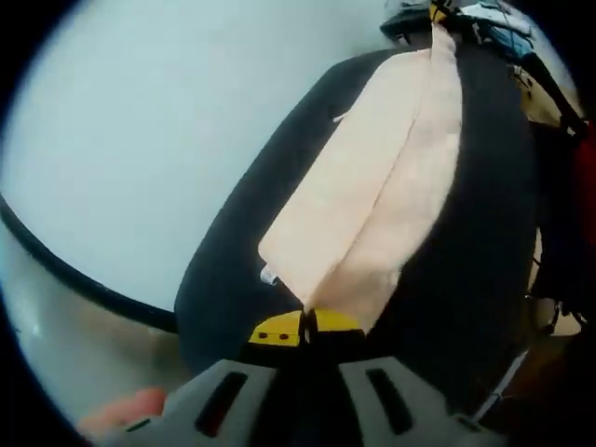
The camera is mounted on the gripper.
<question>Find the depth of the dark tabletop at 233,280.
a) 562 millimeters
b) 372 millimeters
c) 247 millimeters</question>
<answer>b</answer>
<question>Of the surface at 177,104 and the surface at 263,306, is the latter farther from the camera?
a) No
b) Yes</question>
<answer>a</answer>
<question>Give me the range from the camera to the surface at 305,113.
a) 539 millimeters
b) 1082 millimeters
c) 268 millimeters
d) 2174 millimeters</question>
<answer>a</answer>
<question>What's the camera depth reading for the surface at 345,168?
a) 518 millimeters
b) 164 millimeters
c) 920 millimeters
d) 292 millimeters</question>
<answer>d</answer>
<question>what depth is the surface at 152,321 at
a) 483 millimeters
b) 225 millimeters
c) 105 millimeters</question>
<answer>a</answer>
<question>What is the Euclidean distance between the dark tabletop at 233,280 and the surface at 299,112?
a) 540 millimeters
b) 250 millimeters
c) 1169 millimeters
d) 2528 millimeters</question>
<answer>a</answer>
